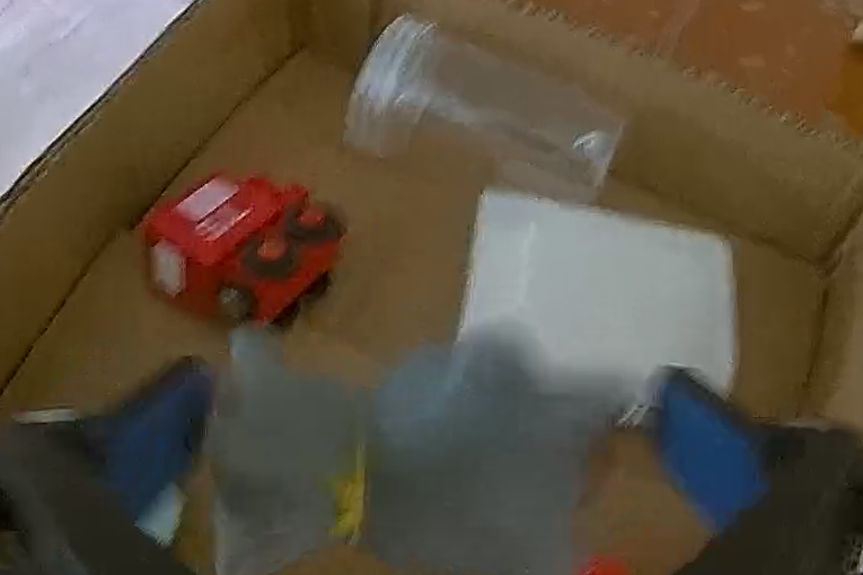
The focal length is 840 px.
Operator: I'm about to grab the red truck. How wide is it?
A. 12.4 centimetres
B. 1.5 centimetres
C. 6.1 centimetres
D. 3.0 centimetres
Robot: C. 6.1 centimetres
